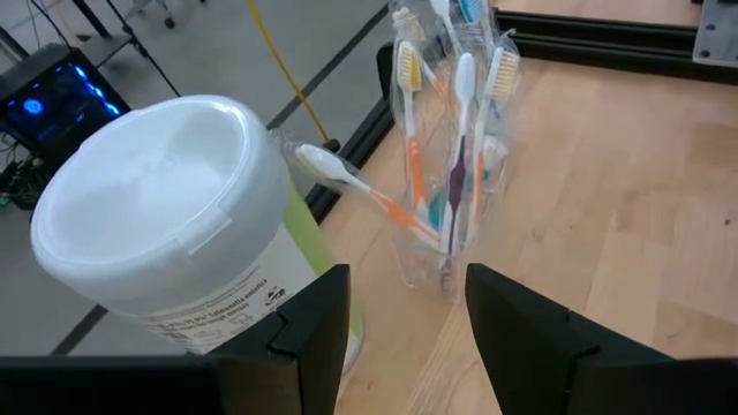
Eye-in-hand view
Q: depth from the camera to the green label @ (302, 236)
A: 190mm.
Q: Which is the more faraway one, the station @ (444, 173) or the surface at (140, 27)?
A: The surface at (140, 27).
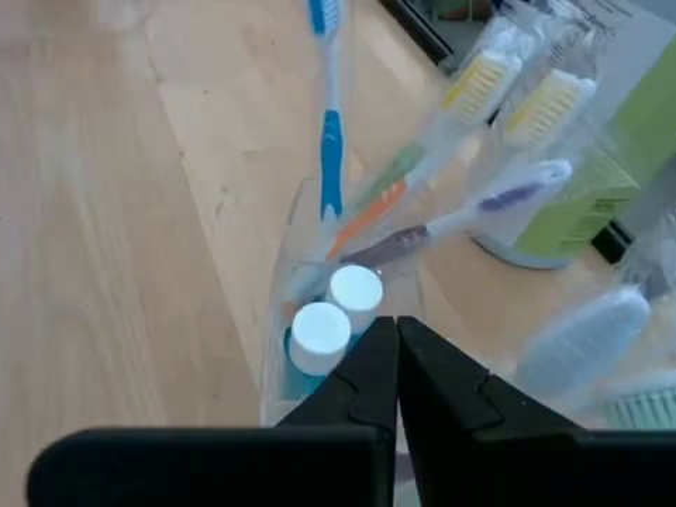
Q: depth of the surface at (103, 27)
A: 438mm.
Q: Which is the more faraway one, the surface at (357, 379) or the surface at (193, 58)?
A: The surface at (193, 58).
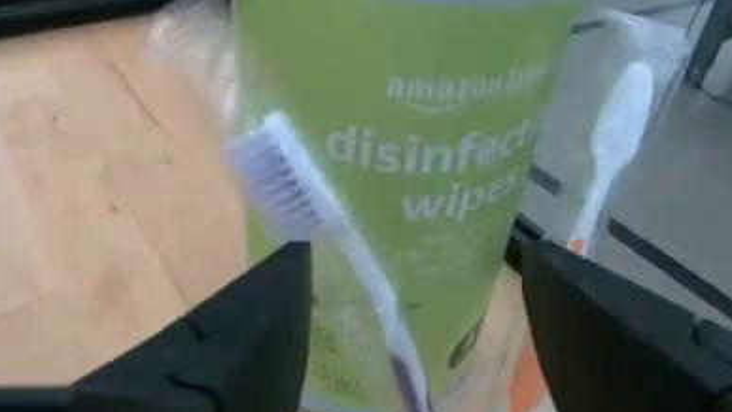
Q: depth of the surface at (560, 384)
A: 93mm.
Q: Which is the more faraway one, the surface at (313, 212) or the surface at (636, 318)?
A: The surface at (313, 212).
